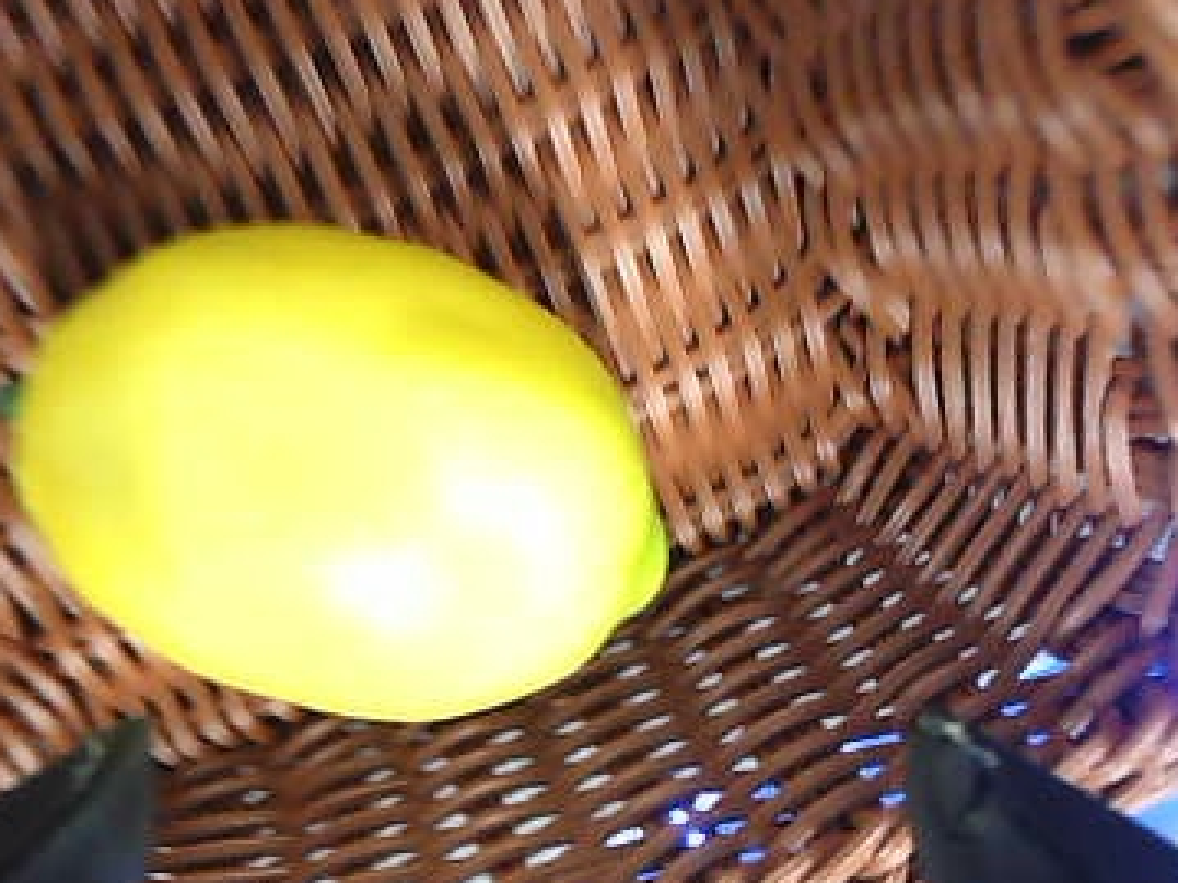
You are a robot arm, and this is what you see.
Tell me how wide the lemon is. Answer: 57 mm.
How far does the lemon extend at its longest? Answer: 82 mm.
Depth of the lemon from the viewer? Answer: 165 mm.
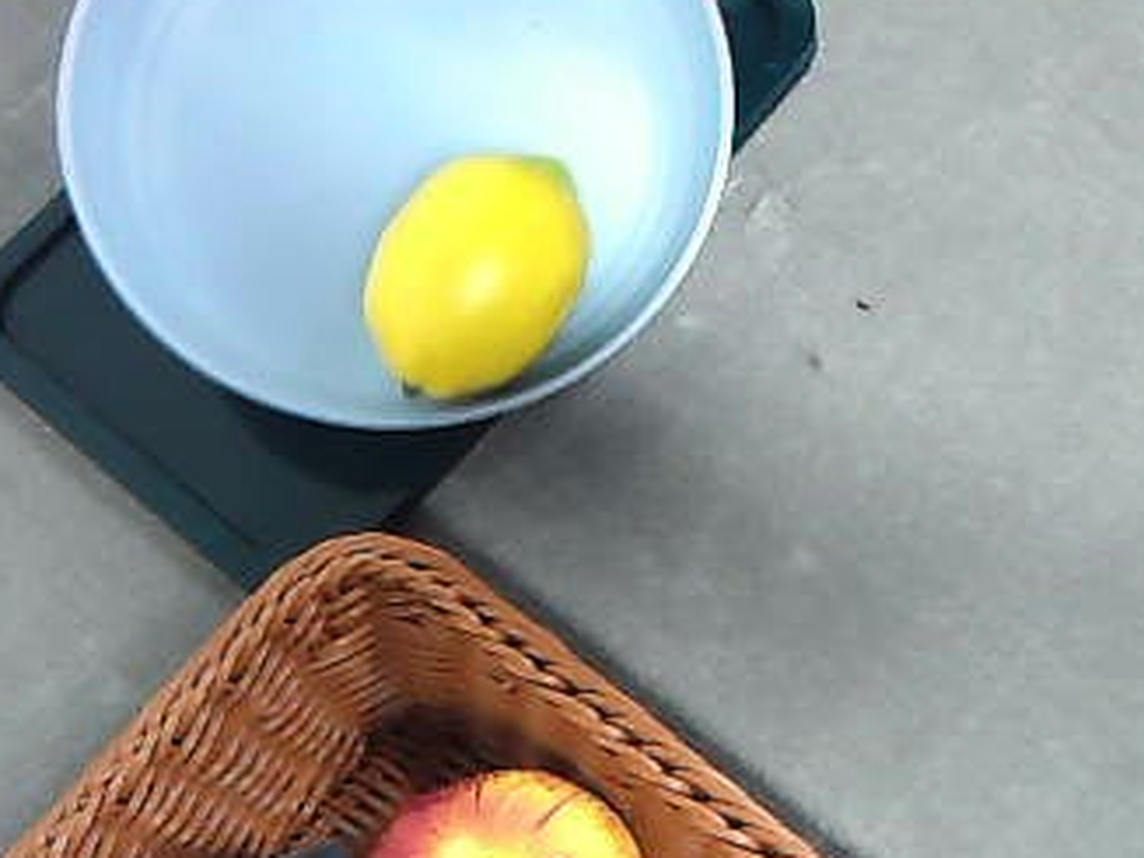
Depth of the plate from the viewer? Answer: 514 mm.
